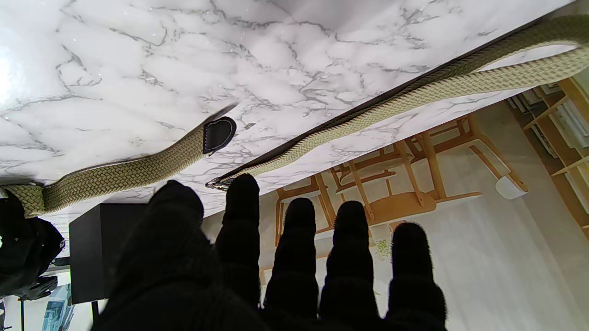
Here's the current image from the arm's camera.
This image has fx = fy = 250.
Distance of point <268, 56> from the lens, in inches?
Roughly 7.1 inches from the viewpoint.
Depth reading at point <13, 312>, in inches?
The depth is 104.1 inches.
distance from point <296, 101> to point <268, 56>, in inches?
Somewhere around 2.8 inches.
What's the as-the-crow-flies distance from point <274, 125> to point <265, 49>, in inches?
Just about 4.5 inches.
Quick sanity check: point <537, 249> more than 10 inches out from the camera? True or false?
true
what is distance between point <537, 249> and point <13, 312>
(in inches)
Around 169.7 inches.
